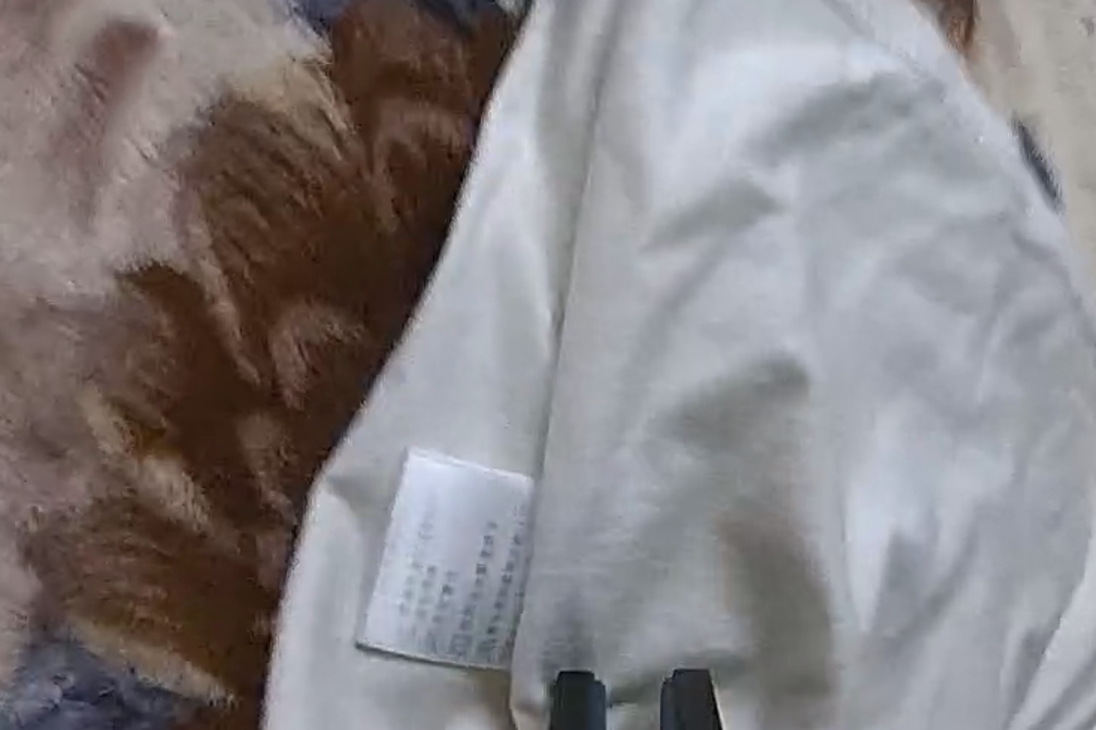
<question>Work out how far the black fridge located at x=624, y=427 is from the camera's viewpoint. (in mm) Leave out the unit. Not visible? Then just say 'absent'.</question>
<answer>absent</answer>
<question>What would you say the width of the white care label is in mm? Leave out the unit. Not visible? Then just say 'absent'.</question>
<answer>20</answer>
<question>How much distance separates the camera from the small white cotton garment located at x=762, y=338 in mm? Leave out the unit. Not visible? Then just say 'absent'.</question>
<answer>126</answer>
